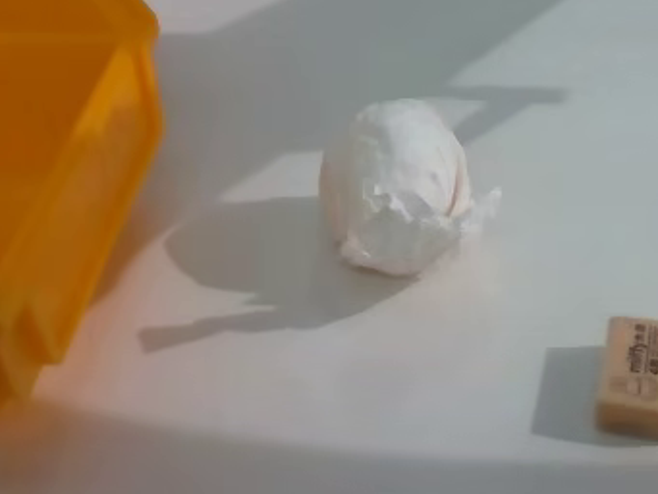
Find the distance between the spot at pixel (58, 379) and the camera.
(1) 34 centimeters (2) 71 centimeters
(1) 34 centimeters

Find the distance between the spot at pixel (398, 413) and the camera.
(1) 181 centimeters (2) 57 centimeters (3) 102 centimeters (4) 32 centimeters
(4) 32 centimeters

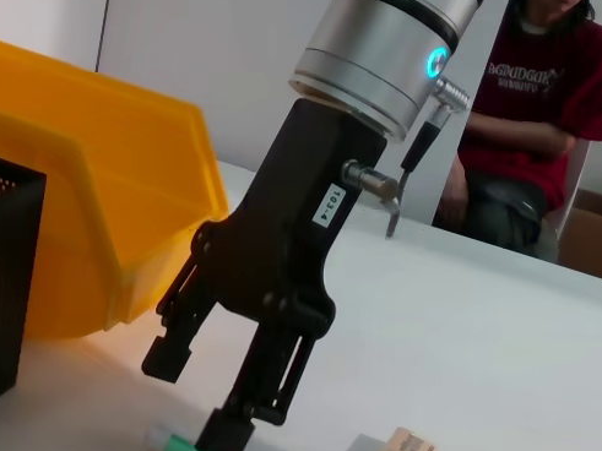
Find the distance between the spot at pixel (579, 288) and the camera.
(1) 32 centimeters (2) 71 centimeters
(2) 71 centimeters

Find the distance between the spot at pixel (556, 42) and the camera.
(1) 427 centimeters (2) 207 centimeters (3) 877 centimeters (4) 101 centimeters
(2) 207 centimeters

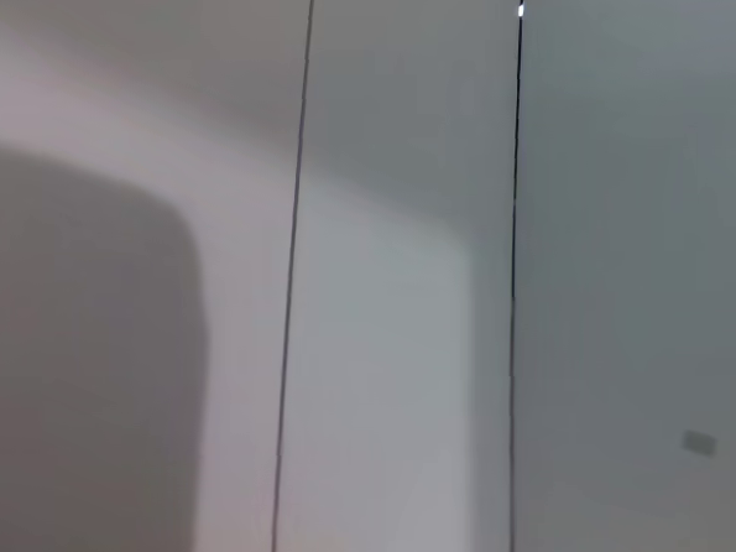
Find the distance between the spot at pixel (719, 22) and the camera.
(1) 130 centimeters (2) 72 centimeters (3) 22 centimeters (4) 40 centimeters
(2) 72 centimeters

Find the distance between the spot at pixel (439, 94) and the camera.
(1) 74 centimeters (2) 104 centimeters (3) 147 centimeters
(1) 74 centimeters

